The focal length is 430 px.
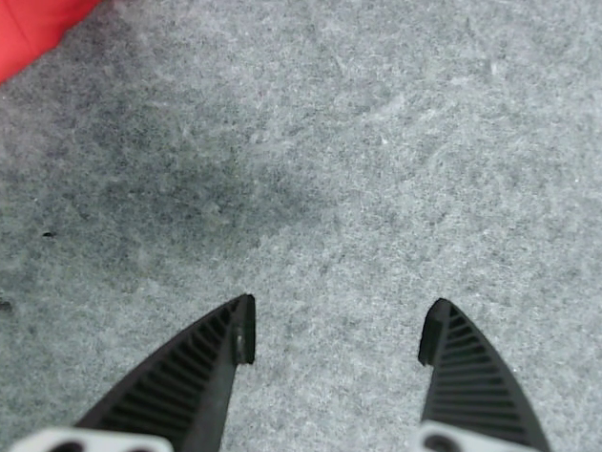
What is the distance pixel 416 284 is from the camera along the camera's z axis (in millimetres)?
183

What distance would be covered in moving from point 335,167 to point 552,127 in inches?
3.85

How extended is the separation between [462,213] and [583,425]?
0.103 m

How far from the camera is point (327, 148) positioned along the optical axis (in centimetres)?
18.4

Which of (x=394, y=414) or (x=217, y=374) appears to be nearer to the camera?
(x=217, y=374)

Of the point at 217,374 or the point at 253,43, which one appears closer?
the point at 217,374

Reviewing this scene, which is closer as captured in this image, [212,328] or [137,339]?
[212,328]

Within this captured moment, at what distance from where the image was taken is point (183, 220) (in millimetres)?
180

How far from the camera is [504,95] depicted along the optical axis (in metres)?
0.189

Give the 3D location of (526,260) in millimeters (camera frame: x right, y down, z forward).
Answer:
(97, 15, 184)

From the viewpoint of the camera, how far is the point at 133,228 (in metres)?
0.179

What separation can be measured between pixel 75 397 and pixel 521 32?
0.244 m

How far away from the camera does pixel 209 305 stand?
0.178m

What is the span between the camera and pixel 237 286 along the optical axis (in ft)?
0.587

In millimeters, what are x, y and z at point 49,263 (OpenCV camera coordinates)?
(-102, 15, 177)

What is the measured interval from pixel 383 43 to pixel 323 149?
54 millimetres

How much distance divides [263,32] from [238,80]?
2.4 cm

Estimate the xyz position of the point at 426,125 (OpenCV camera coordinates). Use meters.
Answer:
(0.055, -0.044, 0.187)

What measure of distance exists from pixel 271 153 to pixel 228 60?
44mm

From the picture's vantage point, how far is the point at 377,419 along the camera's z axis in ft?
0.582

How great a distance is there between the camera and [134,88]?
0.600ft
